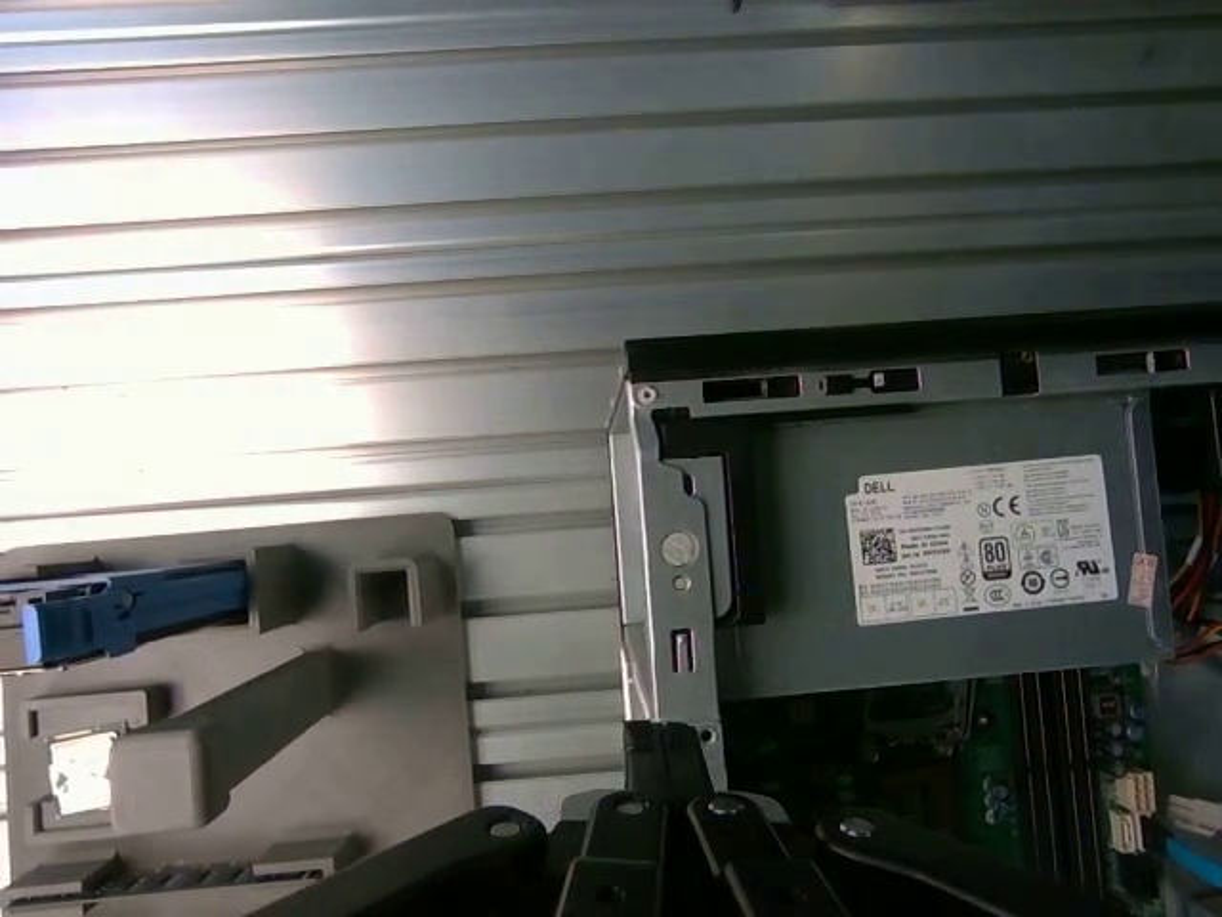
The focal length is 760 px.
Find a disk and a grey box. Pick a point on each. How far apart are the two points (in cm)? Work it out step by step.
Disk: pixel (96, 621), depth ~ 22.2 cm
Grey box: pixel (800, 572), depth ~ 21.5 cm
Difference in the image plane ~ 20.8 cm
Depth difference = 22.2 - 21.5 = 0.7 cm
Total distance = sqrt(difference in the image plane**2 + depth difference**2) = sqrt(20.8**2 + 0.7**2) = 20.8 cm
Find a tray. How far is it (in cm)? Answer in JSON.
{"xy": [382, 767], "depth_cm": 35.9}
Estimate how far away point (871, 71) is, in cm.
38.8
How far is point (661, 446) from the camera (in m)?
0.202
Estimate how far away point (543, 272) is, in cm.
37.8
